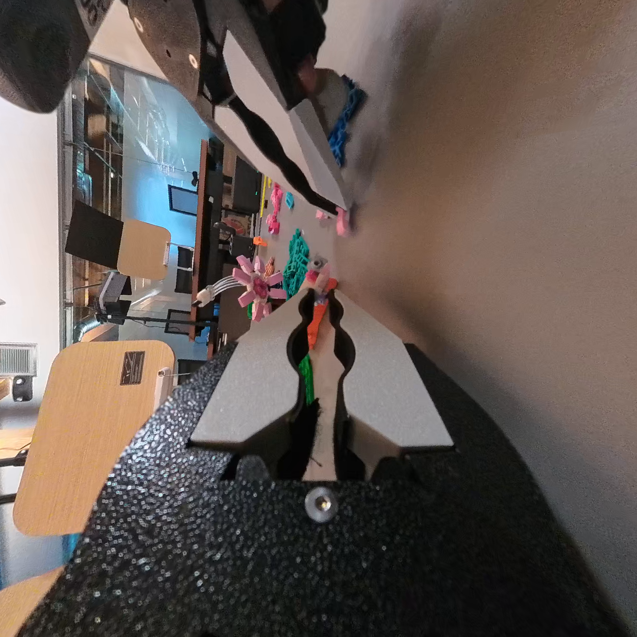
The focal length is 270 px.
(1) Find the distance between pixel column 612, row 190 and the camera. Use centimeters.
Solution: 6.4 centimeters.
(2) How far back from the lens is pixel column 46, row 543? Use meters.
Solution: 3.508 meters.
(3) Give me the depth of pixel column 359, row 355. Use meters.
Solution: 0.090 meters.
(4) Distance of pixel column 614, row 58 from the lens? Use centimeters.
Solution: 6.5 centimeters.
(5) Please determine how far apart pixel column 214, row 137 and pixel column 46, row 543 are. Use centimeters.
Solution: 580.5 centimeters.
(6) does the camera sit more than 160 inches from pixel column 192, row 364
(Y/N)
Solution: N.
